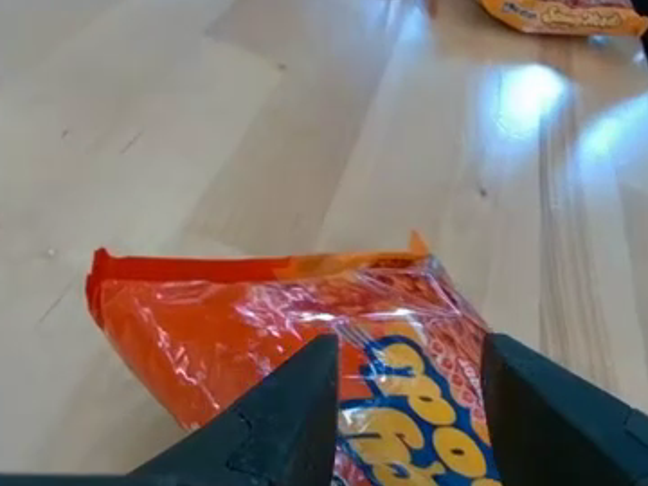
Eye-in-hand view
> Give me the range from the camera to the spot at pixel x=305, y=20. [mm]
Roughly 350 millimeters.
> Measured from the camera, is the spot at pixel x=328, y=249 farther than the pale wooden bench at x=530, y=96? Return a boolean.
False
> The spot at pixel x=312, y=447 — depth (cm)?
7.5 centimeters, roughly.
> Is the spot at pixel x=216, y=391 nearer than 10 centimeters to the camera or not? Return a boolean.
False
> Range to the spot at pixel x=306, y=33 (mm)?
About 341 millimeters.
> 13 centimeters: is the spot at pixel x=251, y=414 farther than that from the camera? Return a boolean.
False
